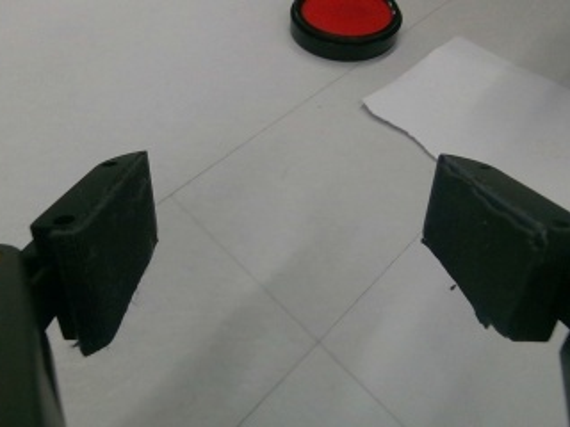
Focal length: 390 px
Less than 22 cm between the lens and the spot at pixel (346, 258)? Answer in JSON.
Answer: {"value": true}
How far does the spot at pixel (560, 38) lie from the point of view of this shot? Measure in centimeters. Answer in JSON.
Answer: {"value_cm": 25.4}
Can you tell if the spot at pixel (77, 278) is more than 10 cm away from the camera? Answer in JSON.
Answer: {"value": false}
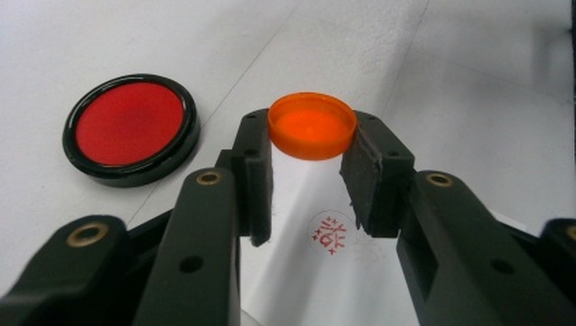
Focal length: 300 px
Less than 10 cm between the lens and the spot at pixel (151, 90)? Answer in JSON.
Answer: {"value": false}
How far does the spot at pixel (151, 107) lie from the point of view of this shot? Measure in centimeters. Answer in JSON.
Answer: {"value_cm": 16.3}
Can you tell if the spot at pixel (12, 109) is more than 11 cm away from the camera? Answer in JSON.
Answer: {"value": true}
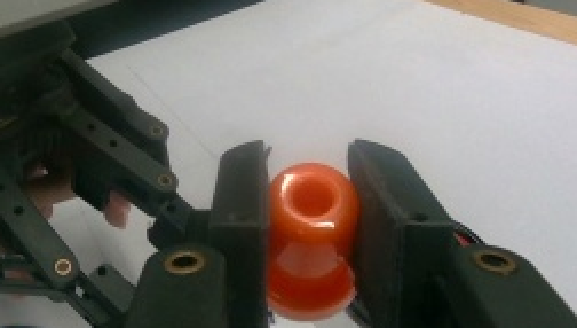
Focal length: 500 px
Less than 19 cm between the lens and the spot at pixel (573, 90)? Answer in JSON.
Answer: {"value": false}
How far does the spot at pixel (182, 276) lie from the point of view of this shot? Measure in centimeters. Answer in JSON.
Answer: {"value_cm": 6.5}
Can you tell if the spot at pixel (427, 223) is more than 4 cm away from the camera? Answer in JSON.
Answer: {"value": true}
